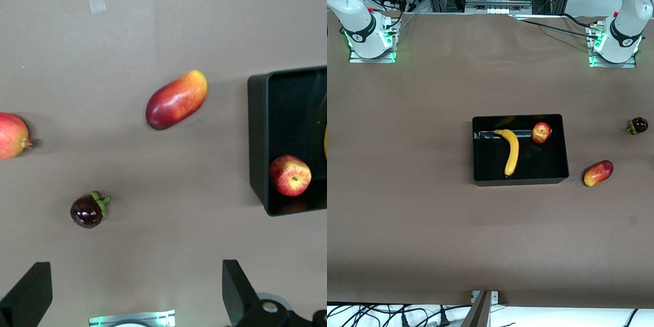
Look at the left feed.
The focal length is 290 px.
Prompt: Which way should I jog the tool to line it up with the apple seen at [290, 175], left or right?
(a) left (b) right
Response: b

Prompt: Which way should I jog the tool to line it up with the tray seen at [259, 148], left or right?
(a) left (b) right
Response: b

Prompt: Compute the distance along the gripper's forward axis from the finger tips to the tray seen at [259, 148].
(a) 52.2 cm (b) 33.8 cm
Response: b

